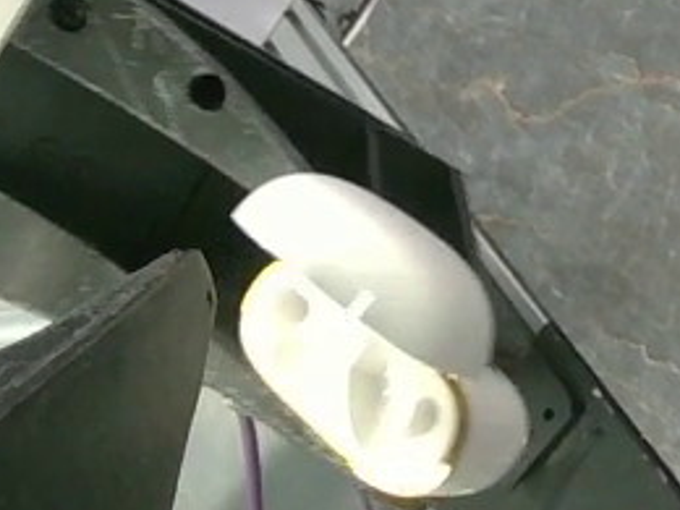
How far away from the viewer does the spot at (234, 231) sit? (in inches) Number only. 9.5
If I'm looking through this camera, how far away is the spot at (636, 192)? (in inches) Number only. 19.7
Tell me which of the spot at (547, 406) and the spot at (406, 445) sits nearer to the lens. spot at (406, 445)
